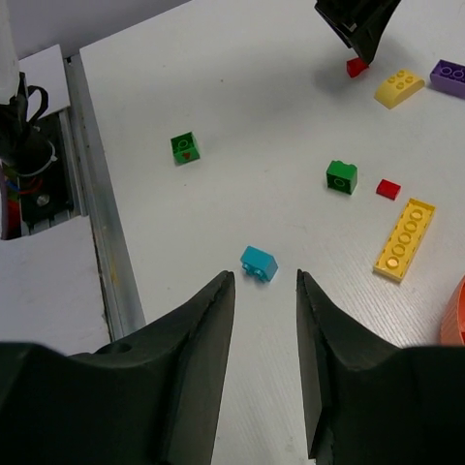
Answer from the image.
(1) Where's the green brick at pixel (342,176) relative to the claw, left or right? Tell me briefly.
Solution: Easy: right.
(2) How far off is the green brick at pixel (342,176) from whoever took this picture? Answer in centimeters. Tell me briefly.
Solution: It's about 43.4 centimeters away.
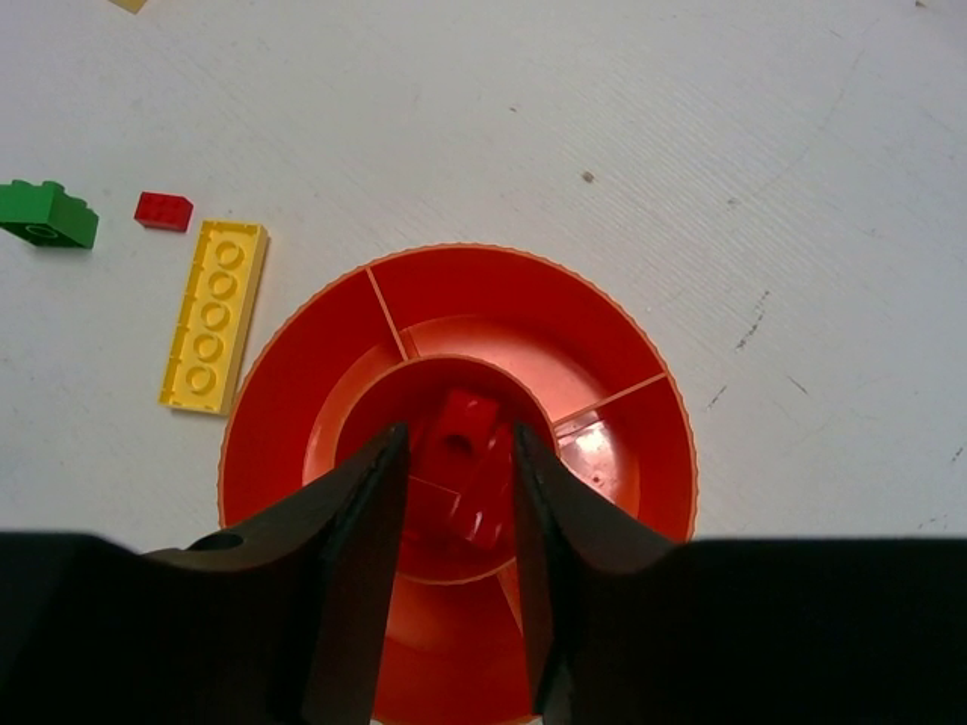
(3) Where's the green lego at pixel (38,215) relative to the claw, left or right? Tell me briefly.
Solution: Easy: left.
(4) How far off is the small red lego at pixel (159,210) from whoever took this picture? Answer in centimeters. Tell me briefly.
Solution: It's about 30.2 centimeters away.
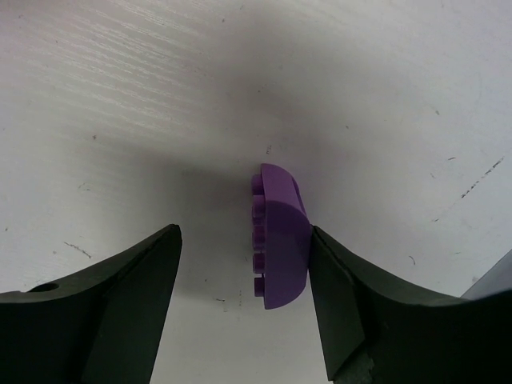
(5) Where's the curved purple lego at pixel (282,231) relative to the claw, left or right? Tell me briefly.
Solution: Easy: right.
(6) How far off is the curved purple lego at pixel (282,231) from whoever took this picture? Answer in centimeters. Tell me briefly.
Solution: It's about 12.6 centimeters away.
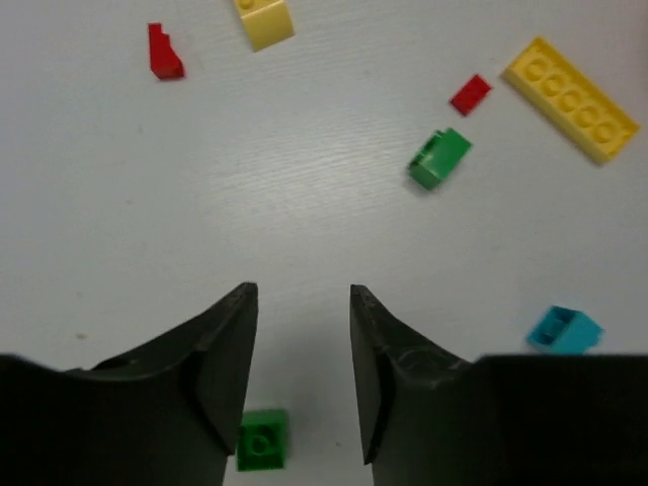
(7) Where's the small teal brick at pixel (565,331) relative to the claw, left or right? Tell me briefly.
Solution: Easy: right.
(8) How far off is the tiny red brick at pixel (476,90) from whoever took this picture? Answer in centimeters. Tell me briefly.
Solution: It's about 27.3 centimeters away.
